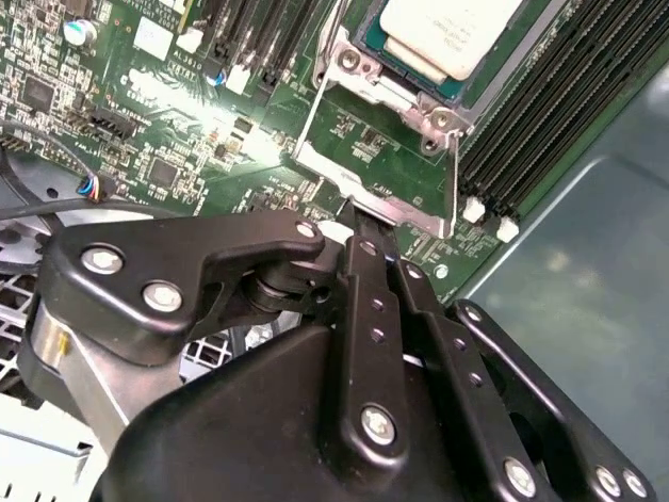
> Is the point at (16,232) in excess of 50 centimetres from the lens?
No
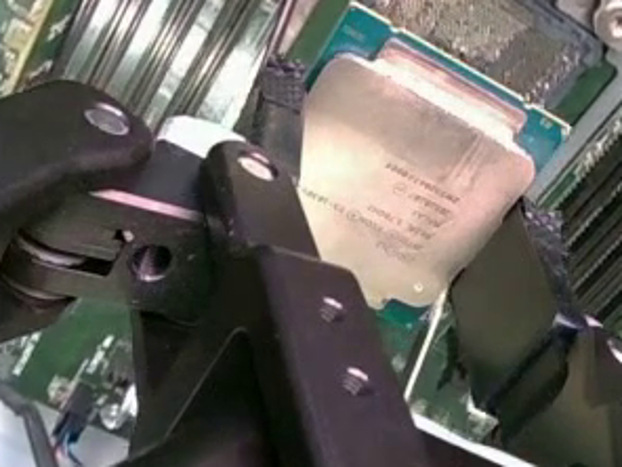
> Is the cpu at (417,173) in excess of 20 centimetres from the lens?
No
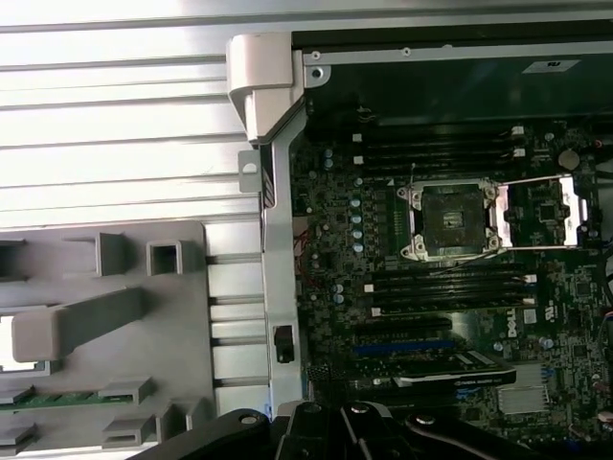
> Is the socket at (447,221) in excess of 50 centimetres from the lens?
No
